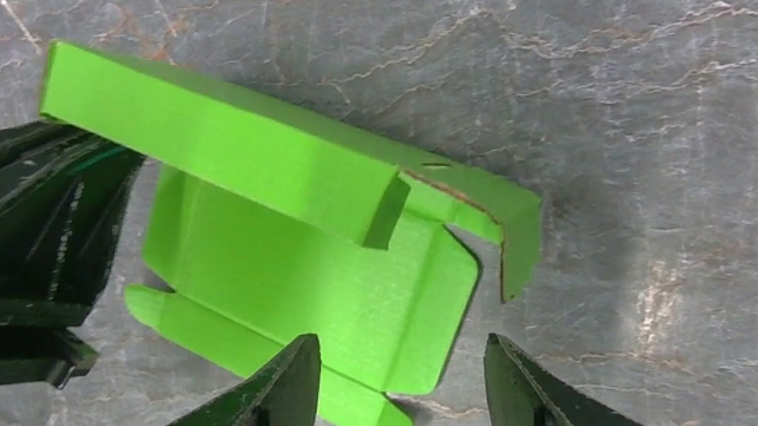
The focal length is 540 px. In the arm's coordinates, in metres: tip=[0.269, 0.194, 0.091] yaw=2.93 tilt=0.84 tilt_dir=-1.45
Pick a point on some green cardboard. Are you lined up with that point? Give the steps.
Green cardboard: at (262, 274)
Spot straight below the gripper: (465, 309)
Error right in the image ≈ -0.094 m
Error up in the image ≈ 0.013 m
Image right, in the arm's axes = (cos(yaw), sin(yaw)) = (cos(2.93), sin(2.93)) = (-0.978, 0.210)
Image up, in the arm's axes = (-sin(yaw), cos(yaw)) = (-0.210, -0.978)
Move = error right * image right + error up * image up = -0.094 * (-0.978, 0.210) + 0.013 * (-0.210, -0.978) = (0.089, -0.032) m
New position = tip + move = (0.269, 0.194) + (0.089, -0.032) = (0.358, 0.162) m
Length of the move = sqrt(0.089^2 + (-0.032)^2) = 0.095 m
Lined up (within 0.02 m)? 0.095 >= 0.02, so no
